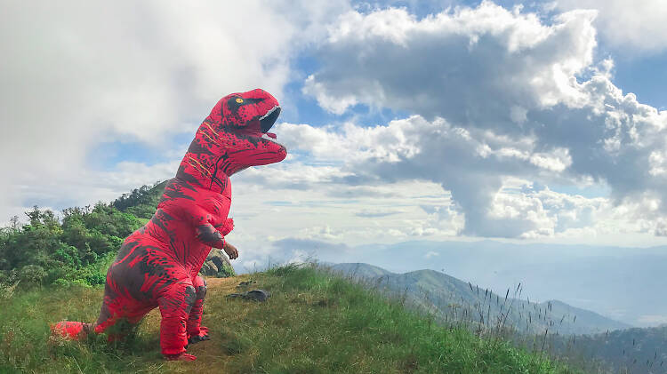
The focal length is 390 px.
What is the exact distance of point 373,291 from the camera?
25.0ft

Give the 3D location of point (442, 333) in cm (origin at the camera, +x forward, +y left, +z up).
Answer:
(559, -155, -209)

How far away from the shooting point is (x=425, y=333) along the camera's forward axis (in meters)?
5.55

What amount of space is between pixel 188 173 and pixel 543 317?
17.8ft

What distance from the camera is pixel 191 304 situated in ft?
15.1

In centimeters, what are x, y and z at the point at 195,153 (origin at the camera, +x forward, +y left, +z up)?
(496, 175, 43)

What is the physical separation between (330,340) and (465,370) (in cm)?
158

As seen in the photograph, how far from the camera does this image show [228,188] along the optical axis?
16.9 ft

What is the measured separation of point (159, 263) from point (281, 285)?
11.6 feet

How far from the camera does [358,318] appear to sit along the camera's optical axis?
5520mm

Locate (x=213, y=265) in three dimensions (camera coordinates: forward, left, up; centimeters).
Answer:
(1301, 396, -259)

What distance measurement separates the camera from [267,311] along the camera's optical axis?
242 inches

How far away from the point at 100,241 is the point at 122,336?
7.71 metres

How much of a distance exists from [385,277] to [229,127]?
16.3 feet

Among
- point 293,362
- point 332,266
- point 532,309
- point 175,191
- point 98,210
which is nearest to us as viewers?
point 293,362

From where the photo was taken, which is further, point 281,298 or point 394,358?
point 281,298

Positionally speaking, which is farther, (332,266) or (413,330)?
(332,266)

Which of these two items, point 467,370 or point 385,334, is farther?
point 385,334

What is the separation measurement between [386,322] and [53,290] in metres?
7.46

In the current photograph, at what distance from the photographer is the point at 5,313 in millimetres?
5504

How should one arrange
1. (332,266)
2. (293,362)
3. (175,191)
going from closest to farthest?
(293,362), (175,191), (332,266)

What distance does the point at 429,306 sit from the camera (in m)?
6.78

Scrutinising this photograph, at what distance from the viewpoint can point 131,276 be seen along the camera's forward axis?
453cm
